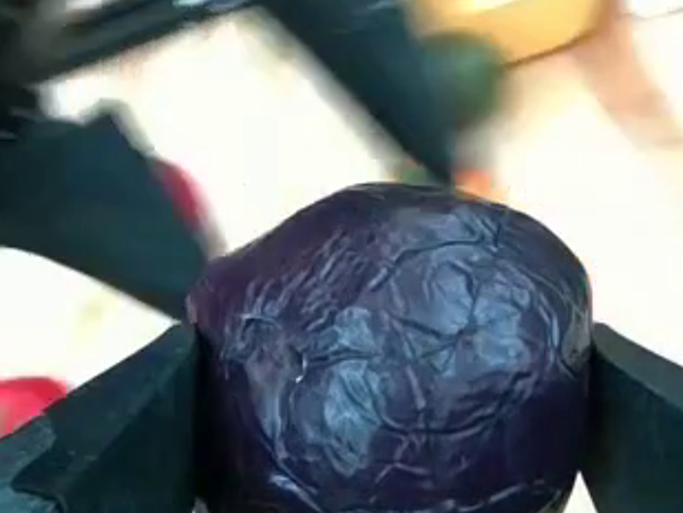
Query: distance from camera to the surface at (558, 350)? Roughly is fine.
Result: 4 in
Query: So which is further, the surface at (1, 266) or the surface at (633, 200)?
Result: The surface at (1, 266)
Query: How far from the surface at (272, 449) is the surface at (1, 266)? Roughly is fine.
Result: 19 in
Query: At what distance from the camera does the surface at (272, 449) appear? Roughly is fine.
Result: 3 in
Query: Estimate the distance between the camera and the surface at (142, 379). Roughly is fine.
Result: 3 in
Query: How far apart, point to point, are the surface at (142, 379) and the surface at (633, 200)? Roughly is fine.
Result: 13 in
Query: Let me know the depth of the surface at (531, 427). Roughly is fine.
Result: 3 in
